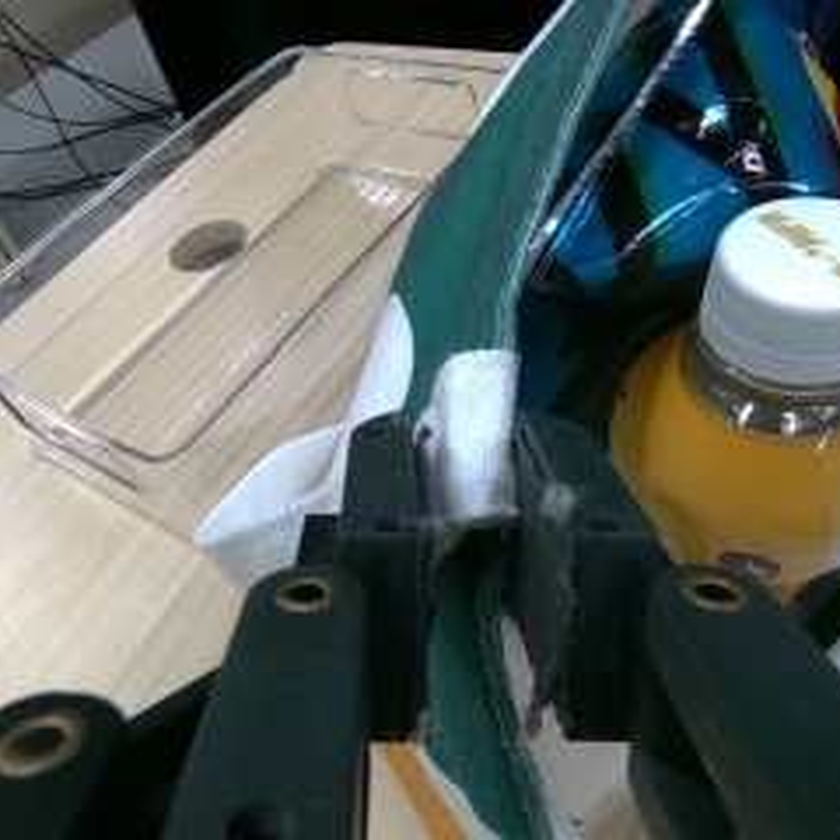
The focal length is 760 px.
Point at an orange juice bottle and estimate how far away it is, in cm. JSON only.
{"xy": [764, 428], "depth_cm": 13.9}
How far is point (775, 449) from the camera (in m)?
0.139
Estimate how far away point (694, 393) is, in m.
0.147
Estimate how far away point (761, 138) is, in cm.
15.0
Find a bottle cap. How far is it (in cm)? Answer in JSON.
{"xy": [813, 260], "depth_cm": 12.4}
